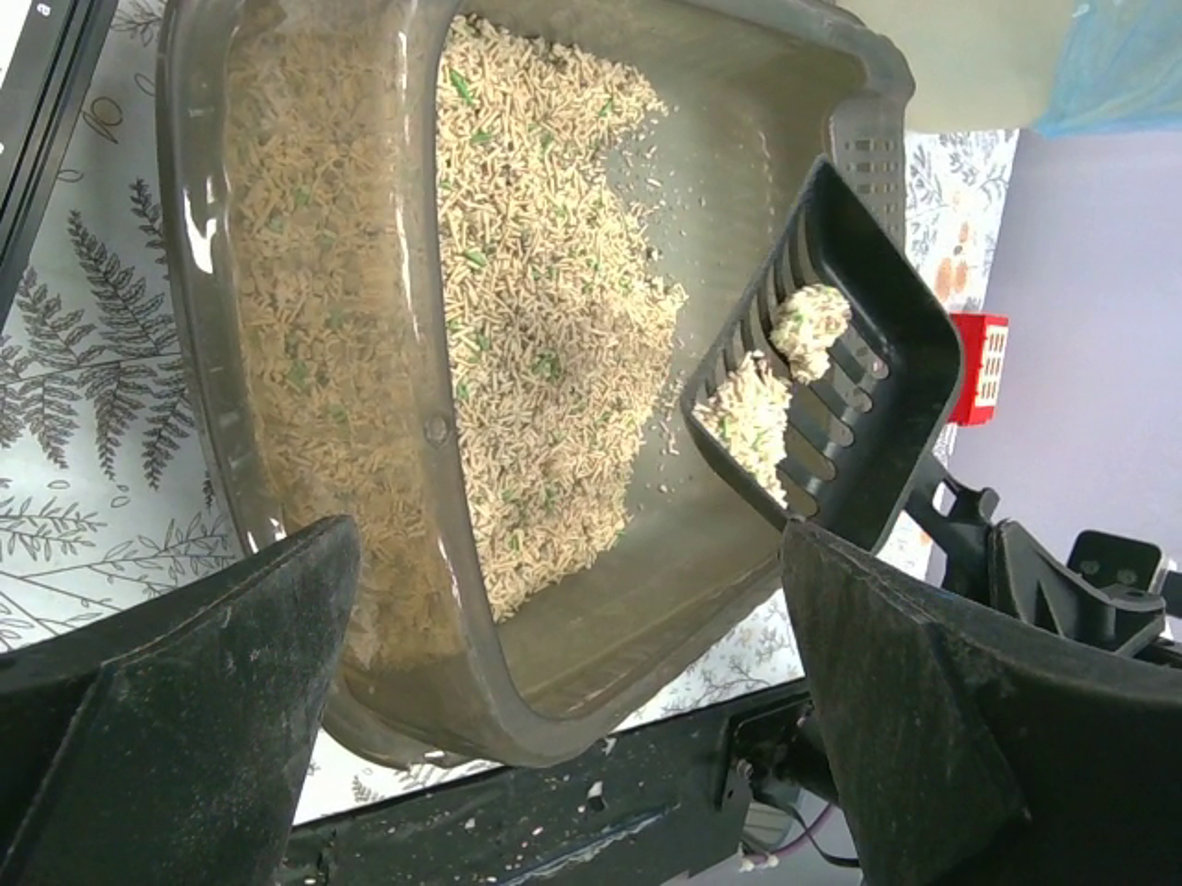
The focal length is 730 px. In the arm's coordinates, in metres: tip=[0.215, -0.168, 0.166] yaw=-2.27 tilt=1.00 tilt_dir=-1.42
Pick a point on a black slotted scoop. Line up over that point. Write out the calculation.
Black slotted scoop: at (863, 425)
Spot straight below the gripper: (477, 509)
Error right in the picture ≈ 0.161 m
Error up in the picture ≈ 0.004 m
Picture right, in the arm's axes = (cos(yaw), sin(yaw)) = (cos(-2.27), sin(-2.27)) = (-0.644, -0.765)
Picture up, in the arm's axes = (-sin(yaw), cos(yaw)) = (0.765, -0.644)
Move = error right · picture right + error up · picture up = 0.161 · (-0.644, -0.765) + 0.004 · (0.765, -0.644) = (-0.101, -0.126) m
Target = tip + move = (0.215, -0.168) + (-0.101, -0.126) = (0.114, -0.294) m
Length of the move = √((-0.101)² + (-0.126)²) = 0.161 m
Lined up before the move (within 0.02 m)? 0.161 ≥ 0.02, so no
